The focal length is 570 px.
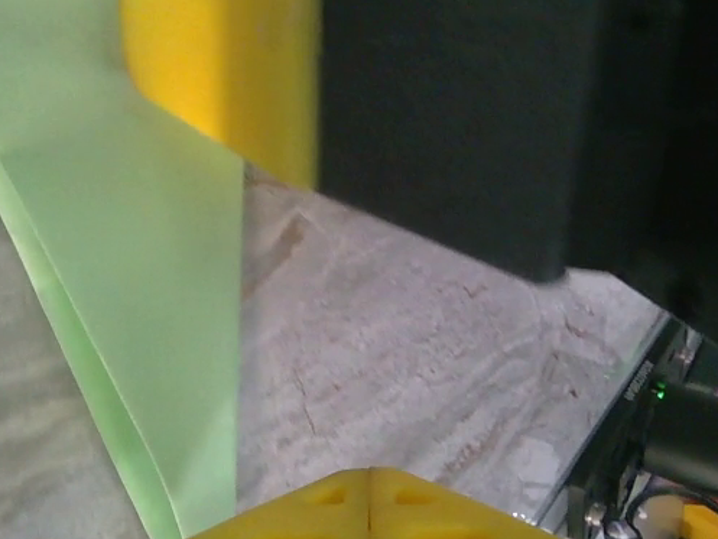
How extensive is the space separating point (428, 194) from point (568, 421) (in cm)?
26.0

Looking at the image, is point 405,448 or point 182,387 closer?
point 182,387

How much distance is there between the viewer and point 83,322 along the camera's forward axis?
0.304ft

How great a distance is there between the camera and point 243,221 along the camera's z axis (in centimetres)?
11.4

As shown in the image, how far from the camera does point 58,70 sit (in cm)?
8.3

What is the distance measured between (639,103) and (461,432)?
0.501 ft

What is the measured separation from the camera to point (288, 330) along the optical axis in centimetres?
12.8

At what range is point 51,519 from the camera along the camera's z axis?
94 mm

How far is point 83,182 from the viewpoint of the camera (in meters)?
0.089

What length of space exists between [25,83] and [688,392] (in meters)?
0.397

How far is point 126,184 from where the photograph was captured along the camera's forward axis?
0.309ft

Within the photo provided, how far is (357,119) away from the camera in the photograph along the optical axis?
0.212 ft

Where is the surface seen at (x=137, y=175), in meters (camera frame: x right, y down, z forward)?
(-0.037, -0.016, 0.095)

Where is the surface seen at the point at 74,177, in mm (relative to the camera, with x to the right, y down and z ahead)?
(-44, -14, 88)

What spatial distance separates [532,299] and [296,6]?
18.6cm

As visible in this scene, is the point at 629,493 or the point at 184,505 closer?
the point at 184,505

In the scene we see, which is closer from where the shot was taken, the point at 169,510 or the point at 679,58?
the point at 679,58

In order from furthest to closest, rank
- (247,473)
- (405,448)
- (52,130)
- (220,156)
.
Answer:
1. (405,448)
2. (247,473)
3. (220,156)
4. (52,130)

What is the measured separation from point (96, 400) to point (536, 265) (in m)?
0.076

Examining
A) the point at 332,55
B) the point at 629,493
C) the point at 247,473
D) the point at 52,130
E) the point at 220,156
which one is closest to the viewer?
the point at 332,55

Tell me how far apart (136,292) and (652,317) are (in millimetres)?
369

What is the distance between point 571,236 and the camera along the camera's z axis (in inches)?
2.97

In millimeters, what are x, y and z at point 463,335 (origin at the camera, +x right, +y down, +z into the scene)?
(35, 22, 189)
